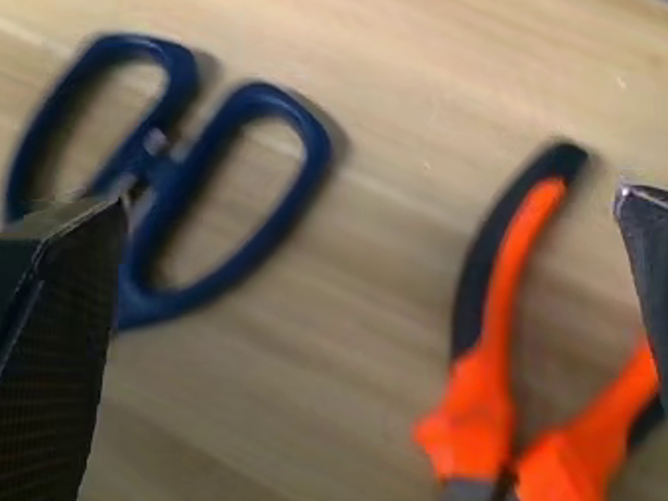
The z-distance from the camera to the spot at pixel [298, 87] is 22.6 centimetres.
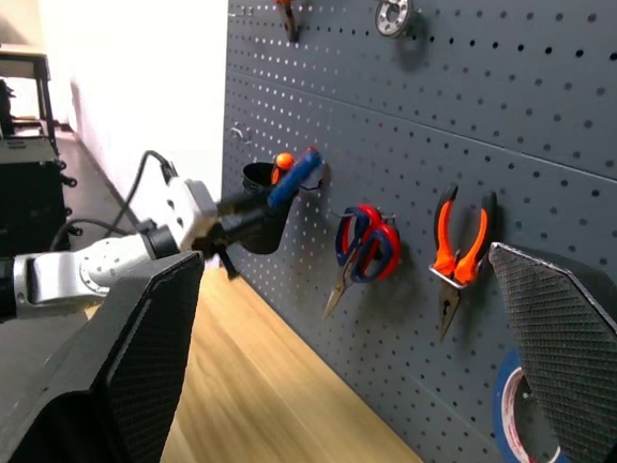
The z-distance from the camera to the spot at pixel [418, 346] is 50.9 centimetres.
